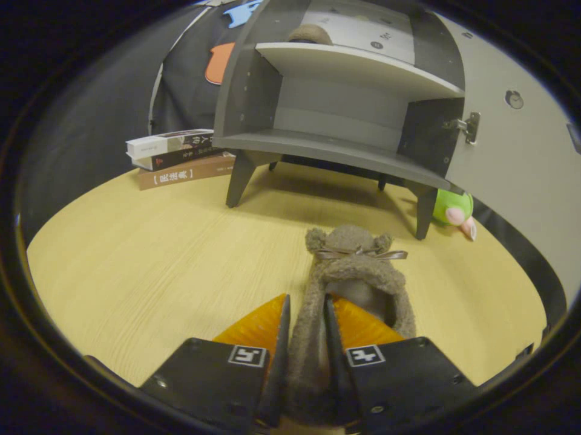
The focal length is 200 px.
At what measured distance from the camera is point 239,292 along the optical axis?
17.5 centimetres

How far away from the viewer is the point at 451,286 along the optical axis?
19.0 cm

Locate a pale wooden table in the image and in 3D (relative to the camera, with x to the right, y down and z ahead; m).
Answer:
(154, 266), at (-0.160, 0.064, 0.179)

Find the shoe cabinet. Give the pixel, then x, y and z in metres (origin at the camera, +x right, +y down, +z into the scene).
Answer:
[335, 115], at (0.112, -0.305, 0.431)

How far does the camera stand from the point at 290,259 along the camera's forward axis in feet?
0.75

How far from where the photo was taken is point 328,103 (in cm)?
41.4

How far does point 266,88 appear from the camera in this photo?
1.023 feet

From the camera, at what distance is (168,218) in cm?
26.6

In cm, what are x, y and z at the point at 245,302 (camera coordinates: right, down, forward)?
(-4.4, 9.2, 16.5)

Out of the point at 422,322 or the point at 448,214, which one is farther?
the point at 448,214

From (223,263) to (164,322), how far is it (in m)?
0.11

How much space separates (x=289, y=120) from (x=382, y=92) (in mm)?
269

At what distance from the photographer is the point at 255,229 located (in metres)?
0.28

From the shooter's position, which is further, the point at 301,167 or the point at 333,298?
the point at 301,167

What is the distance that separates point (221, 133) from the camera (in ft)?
0.77

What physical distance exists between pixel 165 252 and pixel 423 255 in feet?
1.24

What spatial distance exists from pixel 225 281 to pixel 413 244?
0.30 metres

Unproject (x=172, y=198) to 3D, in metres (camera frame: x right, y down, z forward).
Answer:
(-0.229, -0.042, 0.324)

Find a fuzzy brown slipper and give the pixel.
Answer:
(356,272)

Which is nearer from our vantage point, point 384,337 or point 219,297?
point 384,337
